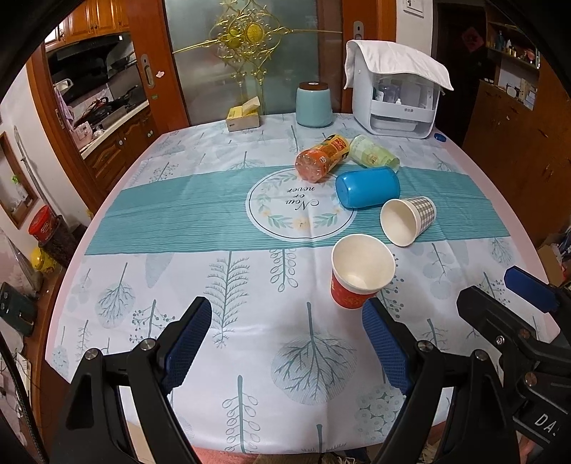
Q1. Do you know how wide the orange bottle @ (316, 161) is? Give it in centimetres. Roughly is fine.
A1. 5 cm

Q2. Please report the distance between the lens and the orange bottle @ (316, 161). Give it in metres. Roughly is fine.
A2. 0.38 m

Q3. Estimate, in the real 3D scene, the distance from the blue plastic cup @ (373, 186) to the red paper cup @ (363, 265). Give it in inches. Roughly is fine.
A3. 6 in

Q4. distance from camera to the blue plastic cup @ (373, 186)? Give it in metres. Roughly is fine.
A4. 0.33 m

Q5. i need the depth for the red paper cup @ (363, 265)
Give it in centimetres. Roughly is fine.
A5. 23 cm

